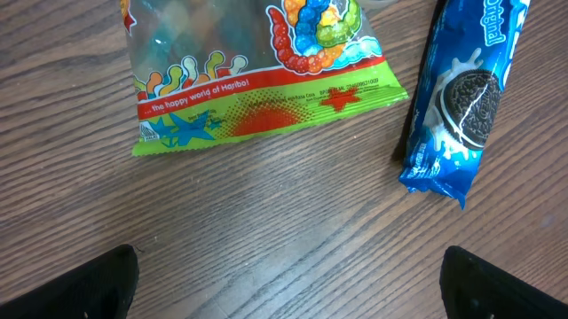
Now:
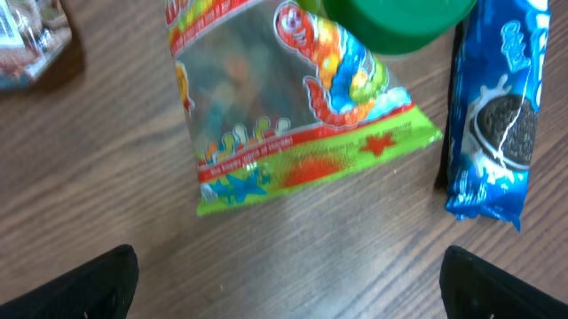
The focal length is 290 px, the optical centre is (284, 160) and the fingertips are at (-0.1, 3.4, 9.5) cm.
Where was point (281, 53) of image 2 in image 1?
out of view
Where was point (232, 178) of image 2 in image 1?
[176, 118]
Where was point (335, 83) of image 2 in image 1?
[301, 19]
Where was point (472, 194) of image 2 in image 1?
[426, 167]
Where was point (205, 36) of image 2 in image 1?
out of view
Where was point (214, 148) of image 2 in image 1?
[157, 80]
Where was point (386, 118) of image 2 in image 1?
[353, 70]
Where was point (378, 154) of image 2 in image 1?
[339, 110]
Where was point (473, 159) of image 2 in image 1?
[433, 132]
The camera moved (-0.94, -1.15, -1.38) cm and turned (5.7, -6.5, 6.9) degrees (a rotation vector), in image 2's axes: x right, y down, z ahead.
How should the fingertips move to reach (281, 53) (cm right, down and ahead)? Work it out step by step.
In image 1: out of view, so can't triangulate
Depth by eye ≈ 13.3 cm
Right of the camera = (x - centre x) × depth / focal length = (281 - 284) × 13.3 / 290 = -0.1 cm
Down from the camera = (y - centre y) × depth / focal length = (53 - 160) × 13.3 / 290 = -4.9 cm
Offset = (right, down, depth) - fingertips = (-0.1, -4.9, 13.3) - (-0.1, 3.4, 9.5) = (0.0, -8.3, 3.8) cm
Is that point where the fingertips would close? no
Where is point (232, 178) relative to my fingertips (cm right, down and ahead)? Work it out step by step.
In image 1: (176, 118)
Lens distortion: small
With the camera's turn undone = (176, 118) rotated by (-5.7, 6.5, -6.9) degrees = (210, 159)
Shift in x = 210 - 232 = -22 px
Pixels from centre = 210 - 284 = -74 px
Depth = (focal length × move right - pixels from centre × move ahead) / shift = (290 × (-0.94) - (-74) × (-1.38)) / (-22) = (-272.6 - 102.12) / (-22) = -374.72 / (-22) = 17.0 cm
Right of the camera = (x - centre x) × depth / focal length = (232 - 284) × 17.0 / 290 = -3.0 cm
Down from the camera = (y - centre y) × depth / focal length = (178 - 160) × 17.0 / 290 = 1.1 cm
Offset = (right, down, depth) - fingertips = (-3.0, 1.1, 17.0) - (-0.1, 3.4, 9.5) = (-2.9, -2.3, 7.5) cm
Is that point where the fingertips would close? no
